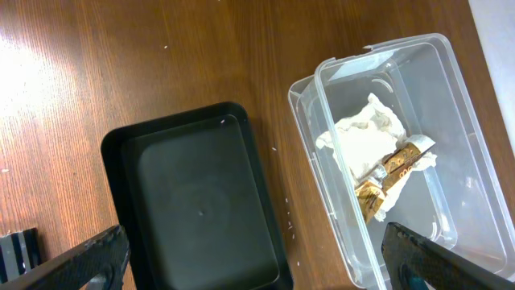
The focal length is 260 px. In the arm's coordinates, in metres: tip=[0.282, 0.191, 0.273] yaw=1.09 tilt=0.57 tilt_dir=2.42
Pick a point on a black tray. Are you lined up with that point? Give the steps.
Black tray: pixel (194, 205)
Going straight down, the gripper lands at: (227, 187)
Offset right in the image ≈ -0.047 m
Offset up in the image ≈ -0.025 m
Image right, in the arm's axes = (cos(yaw), sin(yaw)) = (cos(1.09), sin(1.09)) = (0.462, 0.887)
Image up, in the arm's axes = (-sin(yaw), cos(yaw)) = (-0.887, 0.462)
Move = offset right · image right + offset up · image up = -0.047 · (0.462, 0.887) + (-0.025) · (-0.887, 0.462) = (0.000, -0.053) m
Goal = tip + move = (0.282, 0.191) + (0.000, -0.053) = (0.282, 0.138) m
Length of the move = √(0.000² + (-0.053)²) = 0.053 m
Lined up (within 0.02 m)? 0.053 ≥ 0.02, so no
